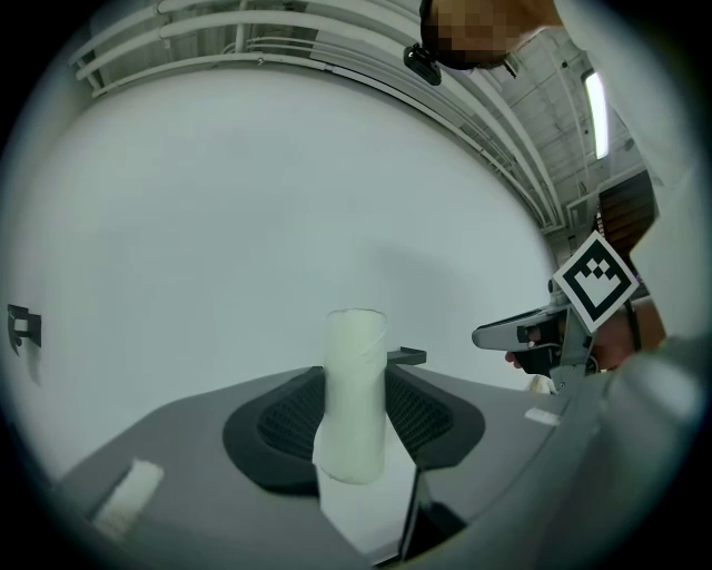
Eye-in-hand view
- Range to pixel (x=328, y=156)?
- 17.0in
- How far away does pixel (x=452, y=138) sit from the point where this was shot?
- 37.8in
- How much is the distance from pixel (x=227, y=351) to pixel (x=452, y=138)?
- 68.9in
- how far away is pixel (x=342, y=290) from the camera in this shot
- 14.3in
